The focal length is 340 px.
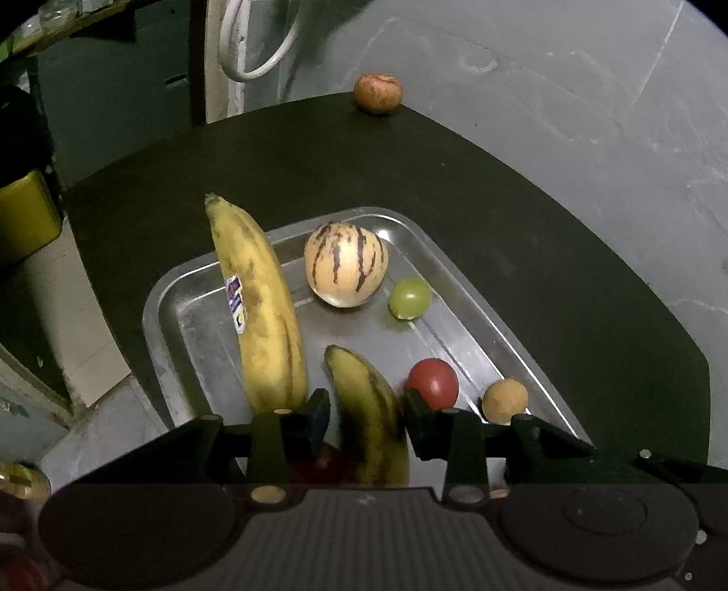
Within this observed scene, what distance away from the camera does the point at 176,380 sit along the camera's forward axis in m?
0.154

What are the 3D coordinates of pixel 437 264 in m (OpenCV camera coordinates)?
(0.050, -0.037, 0.242)

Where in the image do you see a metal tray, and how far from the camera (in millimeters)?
(155, 318), 169 millimeters

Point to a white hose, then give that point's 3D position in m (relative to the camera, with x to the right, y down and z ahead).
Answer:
(263, 71), at (-0.187, -0.431, 0.462)

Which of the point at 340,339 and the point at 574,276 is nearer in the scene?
the point at 340,339

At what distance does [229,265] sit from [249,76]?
0.478m

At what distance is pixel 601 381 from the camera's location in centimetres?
23.7

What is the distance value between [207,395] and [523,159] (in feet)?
1.508

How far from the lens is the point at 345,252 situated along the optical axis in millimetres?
179

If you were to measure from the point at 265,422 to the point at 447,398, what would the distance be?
4.28 inches

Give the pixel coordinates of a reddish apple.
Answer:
(378, 93)

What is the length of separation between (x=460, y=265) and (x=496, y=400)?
126 millimetres

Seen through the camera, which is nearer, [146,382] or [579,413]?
[146,382]

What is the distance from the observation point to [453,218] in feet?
0.997

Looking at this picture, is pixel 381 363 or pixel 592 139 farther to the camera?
pixel 592 139

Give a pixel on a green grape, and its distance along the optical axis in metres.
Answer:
(410, 298), 0.211 metres

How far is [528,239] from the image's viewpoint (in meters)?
0.317

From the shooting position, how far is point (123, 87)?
0.573 m

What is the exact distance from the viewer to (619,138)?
0.938ft

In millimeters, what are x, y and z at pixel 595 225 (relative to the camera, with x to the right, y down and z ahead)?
(309, -122, 376)

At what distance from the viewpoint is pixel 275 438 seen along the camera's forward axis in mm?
87

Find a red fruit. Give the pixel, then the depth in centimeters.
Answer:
(432, 383), 17.5 centimeters

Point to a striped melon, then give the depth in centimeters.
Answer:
(346, 264), 18.0 centimeters
